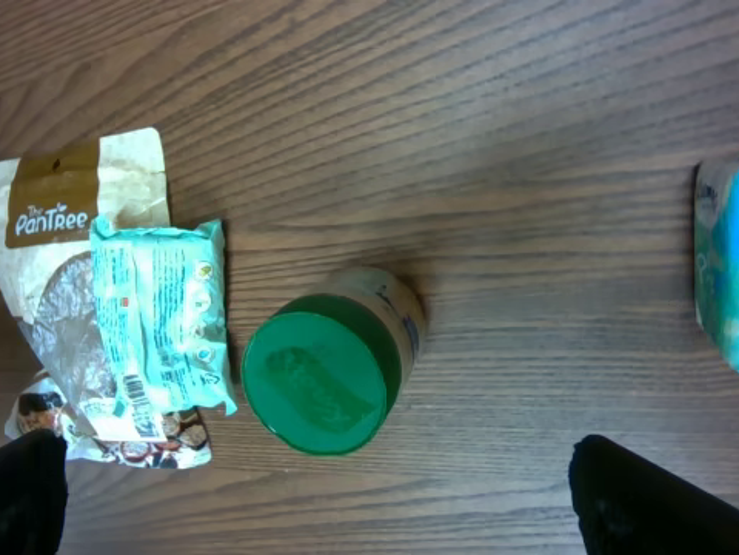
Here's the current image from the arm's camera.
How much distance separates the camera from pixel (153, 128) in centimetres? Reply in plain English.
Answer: Close to 29 cm.
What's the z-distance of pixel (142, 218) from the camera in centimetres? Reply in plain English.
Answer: Its depth is about 29 cm.
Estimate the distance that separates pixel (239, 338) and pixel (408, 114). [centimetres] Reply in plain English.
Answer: They're about 17 cm apart.
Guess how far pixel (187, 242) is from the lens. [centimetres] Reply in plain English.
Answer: About 27 cm from the camera.
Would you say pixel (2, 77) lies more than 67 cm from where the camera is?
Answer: No
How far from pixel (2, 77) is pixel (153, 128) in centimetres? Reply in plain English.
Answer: 13 cm
